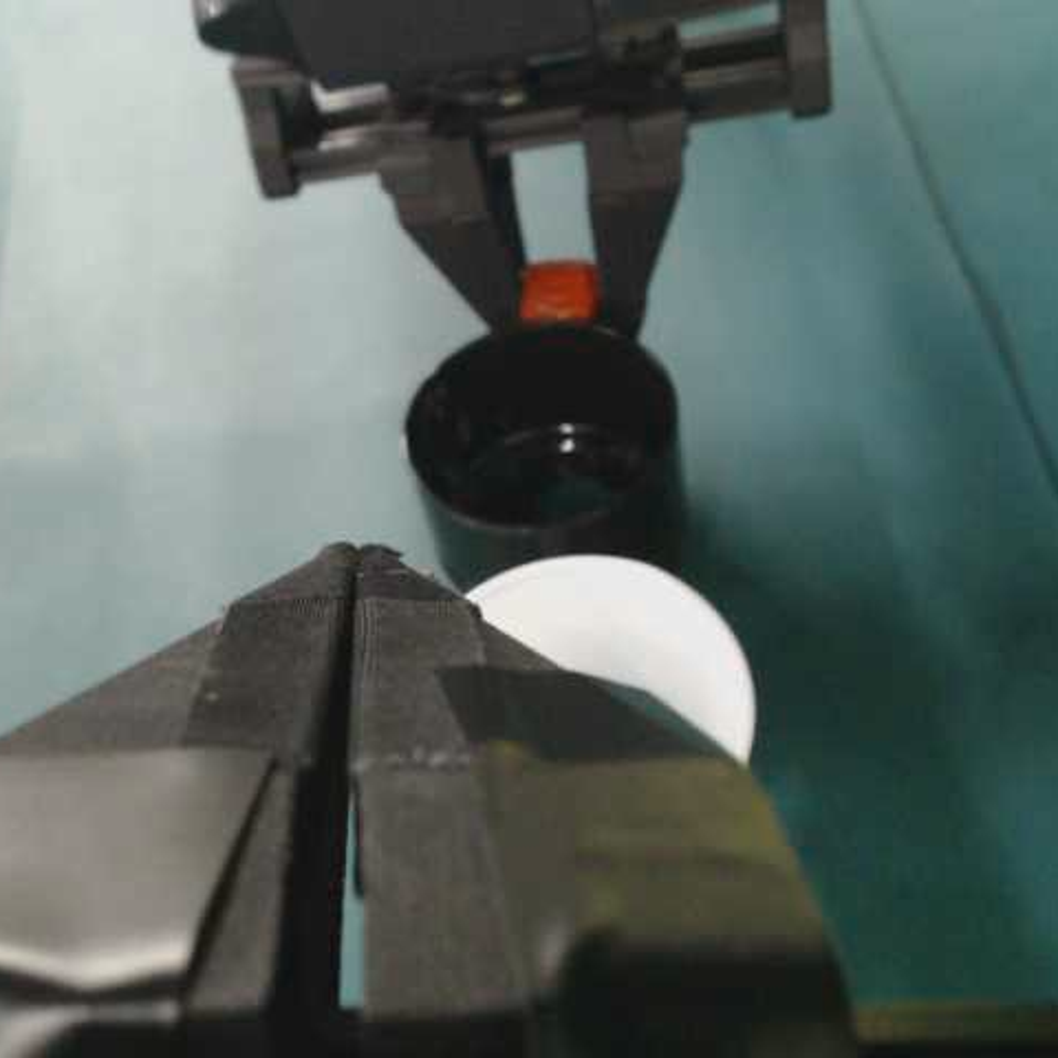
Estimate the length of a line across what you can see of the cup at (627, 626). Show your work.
True size: about 6.5 cm
Edge pixels: (517, 568), (754, 694)
Apparent size = sqrt((754 - 517)^2 + (694 - 568)^2) = 268 px
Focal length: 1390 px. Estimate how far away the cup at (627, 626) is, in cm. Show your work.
Distance from the camera = focal length * true size / apparent size = 1390 * 6.5 / 268 = 33.7 cm
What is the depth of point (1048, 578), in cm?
38.0
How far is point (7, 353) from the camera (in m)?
0.511
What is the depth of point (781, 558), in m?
0.399
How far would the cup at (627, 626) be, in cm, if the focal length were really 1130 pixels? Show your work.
Distance from the camera = focal length * true size / apparent size = 1130 * 6.5 / 268 = 27.4 cm
